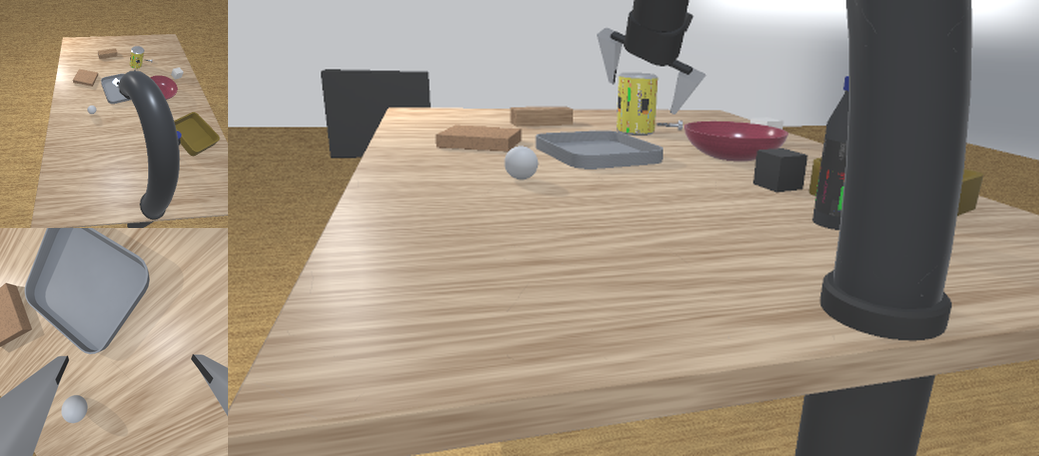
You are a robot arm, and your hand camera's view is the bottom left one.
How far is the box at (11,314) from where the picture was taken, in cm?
25 cm
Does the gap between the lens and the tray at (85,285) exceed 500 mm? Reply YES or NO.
NO
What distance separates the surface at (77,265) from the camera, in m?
0.21 m
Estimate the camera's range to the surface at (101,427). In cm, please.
24 cm
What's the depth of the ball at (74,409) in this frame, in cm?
21 cm
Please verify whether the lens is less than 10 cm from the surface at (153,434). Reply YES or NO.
NO
